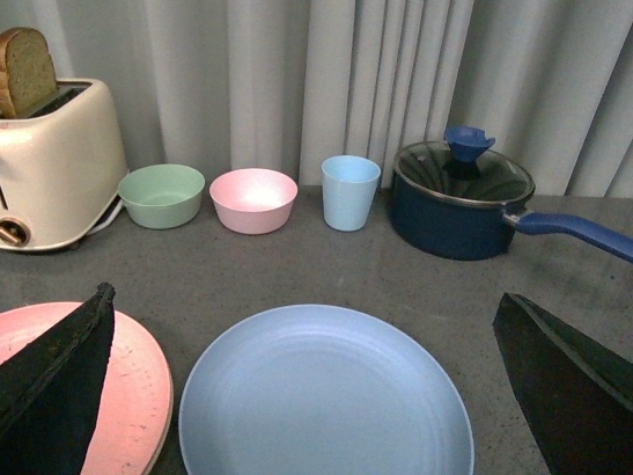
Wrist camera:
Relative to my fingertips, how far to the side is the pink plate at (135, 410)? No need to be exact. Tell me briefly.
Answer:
For the pink plate at (135, 410): 112 mm left.
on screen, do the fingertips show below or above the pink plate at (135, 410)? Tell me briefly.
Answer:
The fingertips appear above the pink plate at (135, 410) in the image.
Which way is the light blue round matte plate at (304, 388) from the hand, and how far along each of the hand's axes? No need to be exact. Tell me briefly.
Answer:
About 28 mm right, 273 mm down and 191 mm forward.
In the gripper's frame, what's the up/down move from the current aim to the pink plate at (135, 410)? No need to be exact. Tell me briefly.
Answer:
Nudge it 265 mm down.
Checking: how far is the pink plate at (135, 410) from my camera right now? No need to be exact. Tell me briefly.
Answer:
It's 374 mm away.
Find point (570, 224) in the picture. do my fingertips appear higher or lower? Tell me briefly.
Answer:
In the picture, the fingertips appear lower than point (570, 224).
